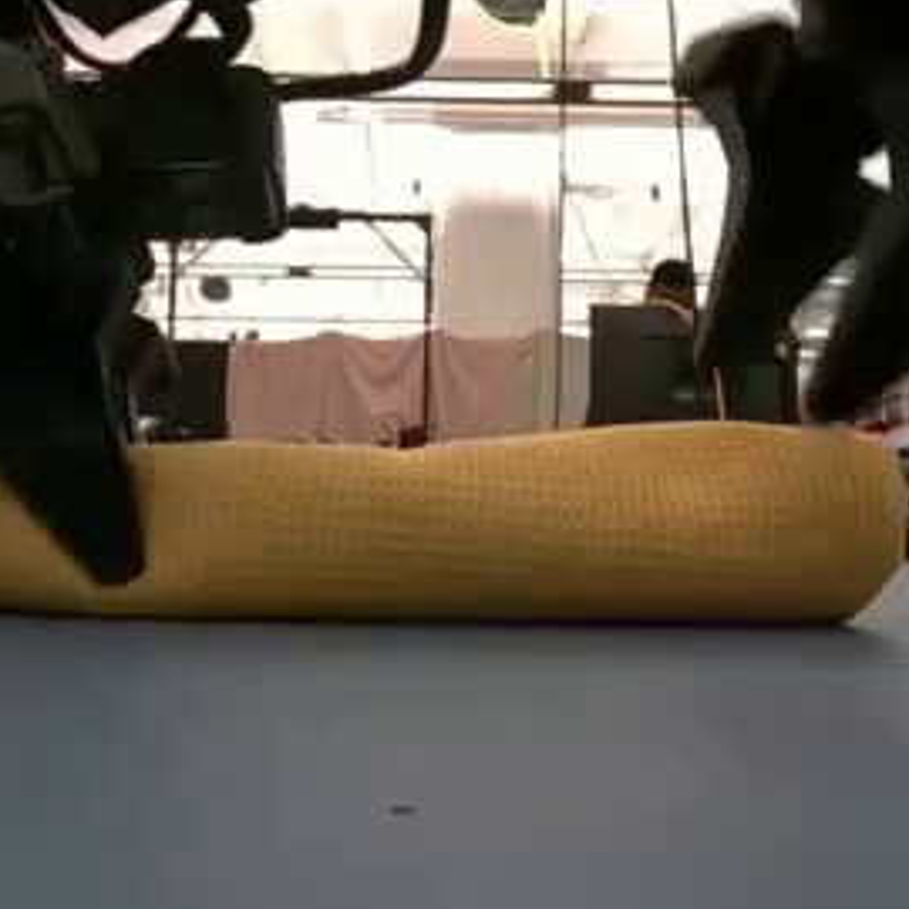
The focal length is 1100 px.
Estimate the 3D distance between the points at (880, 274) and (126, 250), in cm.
20.3
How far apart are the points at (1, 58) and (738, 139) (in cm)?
19.4
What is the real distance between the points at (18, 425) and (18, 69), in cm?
9.0
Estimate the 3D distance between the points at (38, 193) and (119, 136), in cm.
3.3
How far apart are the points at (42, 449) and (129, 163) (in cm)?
7.8
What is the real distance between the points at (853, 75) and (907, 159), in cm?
7.5
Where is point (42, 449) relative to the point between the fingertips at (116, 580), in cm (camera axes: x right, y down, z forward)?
-1.6, -3.3, -0.8
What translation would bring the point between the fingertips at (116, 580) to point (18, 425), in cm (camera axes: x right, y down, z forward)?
-2.3, -3.9, -0.6
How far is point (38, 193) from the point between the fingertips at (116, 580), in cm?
9.7
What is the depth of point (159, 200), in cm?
30.7
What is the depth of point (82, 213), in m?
0.294
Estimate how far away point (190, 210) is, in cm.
31.3
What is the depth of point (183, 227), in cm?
32.2
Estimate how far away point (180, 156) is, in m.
0.287
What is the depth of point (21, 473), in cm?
26.7
